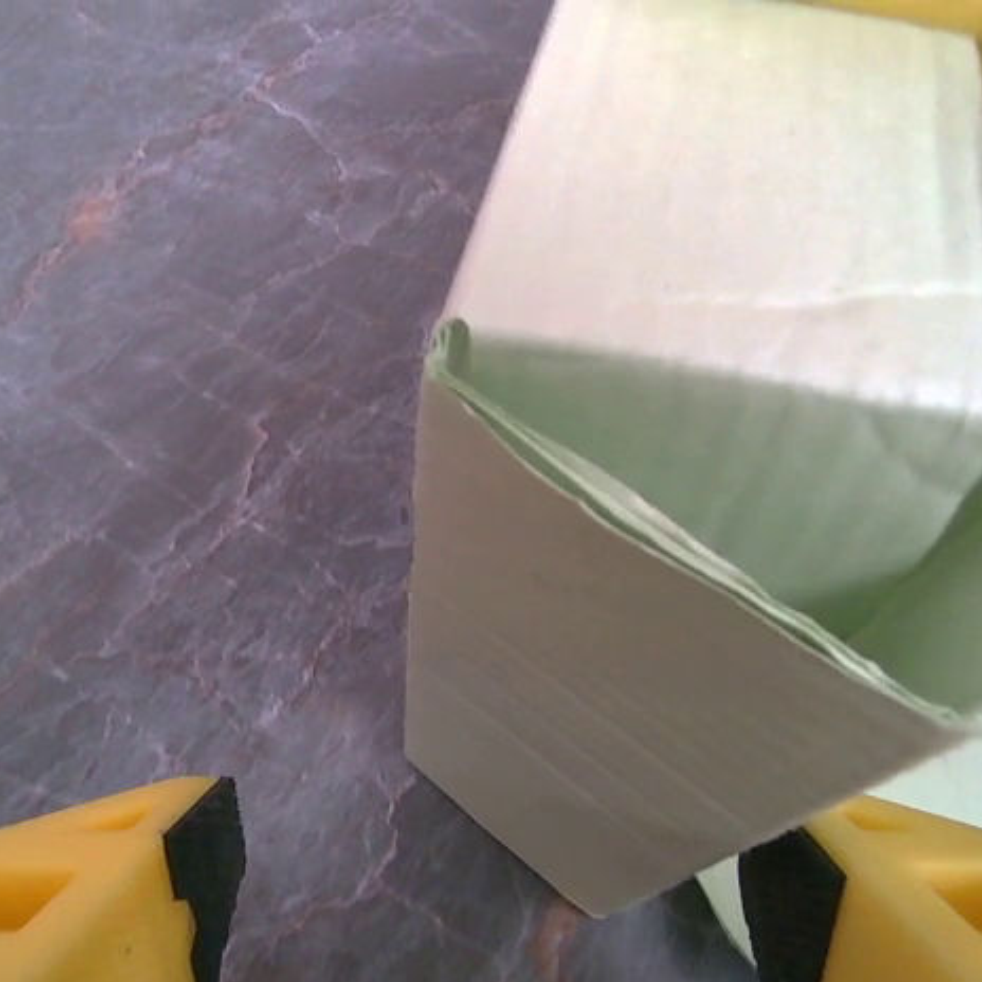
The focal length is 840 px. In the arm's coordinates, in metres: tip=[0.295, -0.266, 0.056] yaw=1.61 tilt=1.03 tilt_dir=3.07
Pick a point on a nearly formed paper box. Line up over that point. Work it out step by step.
Nearly formed paper box: at (733, 434)
Spot straight below the gripper: (447, 882)
Offset right in the picture ≈ 0.009 m
Offset up in the picture ≈ 0.014 m
Picture right, in the arm's axes = (cos(yaw), sin(yaw)) = (cos(1.61), sin(1.61)) = (-0.039, 0.999)
Picture up, in the arm's axes = (-sin(yaw), cos(yaw)) = (-0.999, -0.039)
Move = offset right · picture right + offset up · picture up = 0.009 · (-0.039, 0.999) + 0.014 · (-0.999, -0.039) = (-0.014, 0.008) m
Target = tip + move = (0.295, -0.266) + (-0.014, 0.008) = (0.281, -0.258) m
Length of the move = √((-0.014)² + 0.008²) = 0.016 m
Already lined up (within 0.02 m)? 0.016 < 0.02, so yes
